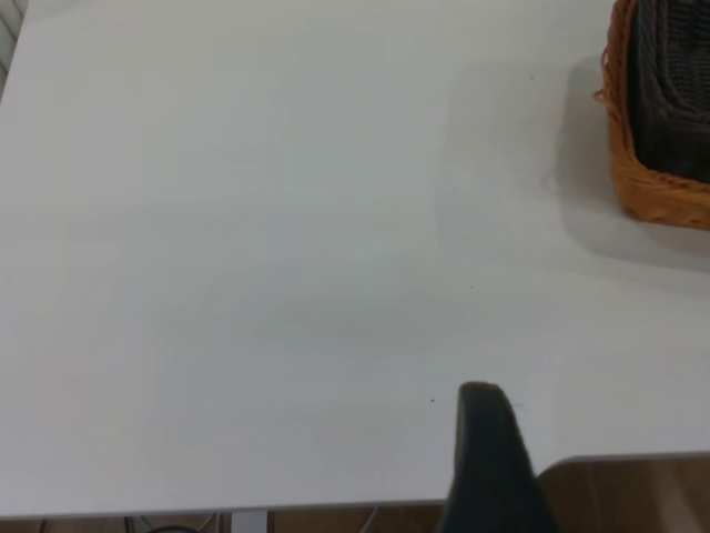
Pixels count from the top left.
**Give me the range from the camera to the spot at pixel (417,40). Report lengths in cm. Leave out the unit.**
63.0

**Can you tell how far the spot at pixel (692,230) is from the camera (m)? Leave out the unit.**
0.538

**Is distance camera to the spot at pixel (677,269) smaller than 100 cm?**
yes

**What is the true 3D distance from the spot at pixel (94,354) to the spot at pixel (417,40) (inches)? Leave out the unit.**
15.4

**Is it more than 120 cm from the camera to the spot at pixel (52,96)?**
no

